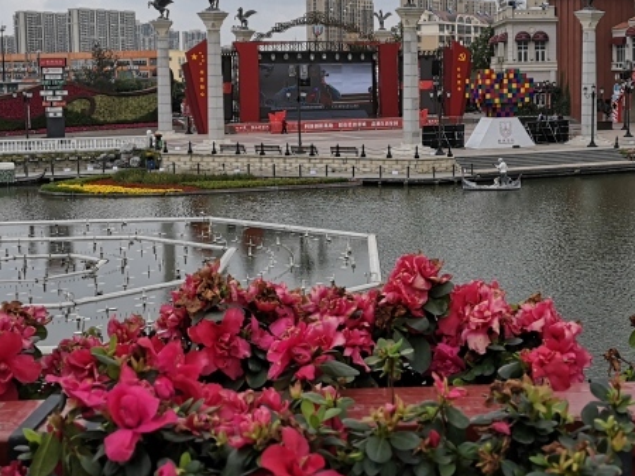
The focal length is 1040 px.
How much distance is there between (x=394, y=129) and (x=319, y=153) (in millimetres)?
11697

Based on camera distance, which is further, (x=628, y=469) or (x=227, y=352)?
(x=227, y=352)

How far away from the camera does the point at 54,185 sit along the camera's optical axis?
34.8m

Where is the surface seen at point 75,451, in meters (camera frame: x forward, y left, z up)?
(2.47, 0.54, -0.48)

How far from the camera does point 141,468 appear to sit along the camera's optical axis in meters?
2.44

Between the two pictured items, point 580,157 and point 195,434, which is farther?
point 580,157

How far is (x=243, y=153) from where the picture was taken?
3899 centimetres

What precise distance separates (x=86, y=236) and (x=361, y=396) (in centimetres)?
1673

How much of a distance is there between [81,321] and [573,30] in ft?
159

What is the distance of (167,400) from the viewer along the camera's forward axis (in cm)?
263

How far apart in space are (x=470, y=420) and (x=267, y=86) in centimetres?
4769

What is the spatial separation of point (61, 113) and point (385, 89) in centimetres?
1595

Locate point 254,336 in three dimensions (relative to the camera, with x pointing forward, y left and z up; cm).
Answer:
(326, 19, -30)

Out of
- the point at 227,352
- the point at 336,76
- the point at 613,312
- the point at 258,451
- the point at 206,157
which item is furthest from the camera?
the point at 336,76

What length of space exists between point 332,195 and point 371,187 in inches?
89.7

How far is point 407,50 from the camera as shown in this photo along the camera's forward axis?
127ft

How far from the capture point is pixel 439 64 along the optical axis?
48.3 metres

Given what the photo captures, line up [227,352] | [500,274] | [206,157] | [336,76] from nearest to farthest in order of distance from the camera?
[227,352] < [500,274] < [206,157] < [336,76]

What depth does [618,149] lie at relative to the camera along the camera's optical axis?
39926mm

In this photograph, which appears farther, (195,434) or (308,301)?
(308,301)

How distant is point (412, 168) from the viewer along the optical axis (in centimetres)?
3428

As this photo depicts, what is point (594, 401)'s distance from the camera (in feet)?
8.91

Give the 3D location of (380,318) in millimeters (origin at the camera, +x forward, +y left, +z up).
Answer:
(3437, -209, -262)
